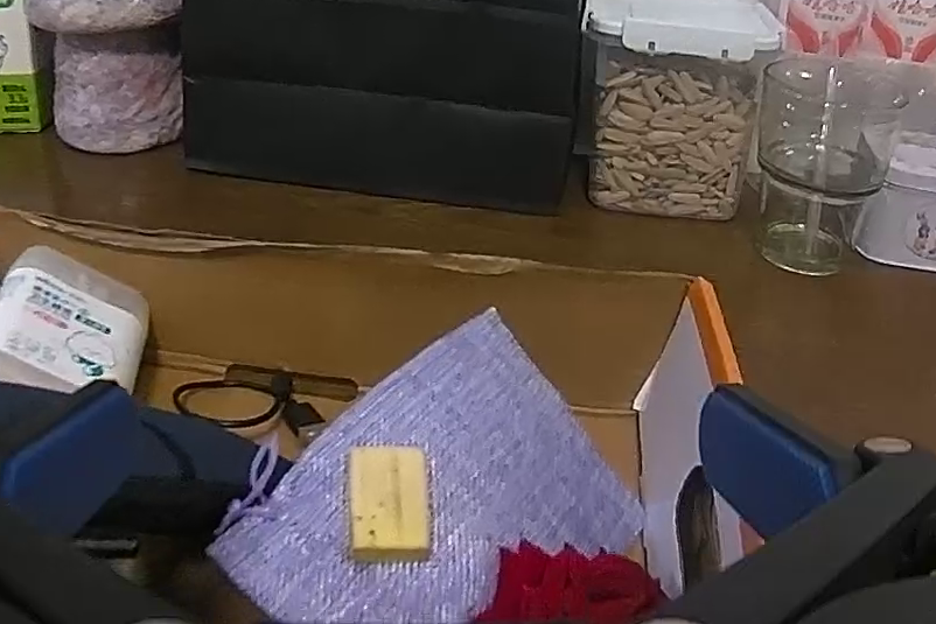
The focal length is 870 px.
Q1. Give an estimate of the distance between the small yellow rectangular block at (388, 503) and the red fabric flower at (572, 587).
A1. 0.056 metres

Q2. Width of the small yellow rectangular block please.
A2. 0.023 metres

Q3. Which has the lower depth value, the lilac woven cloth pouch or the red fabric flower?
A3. The red fabric flower

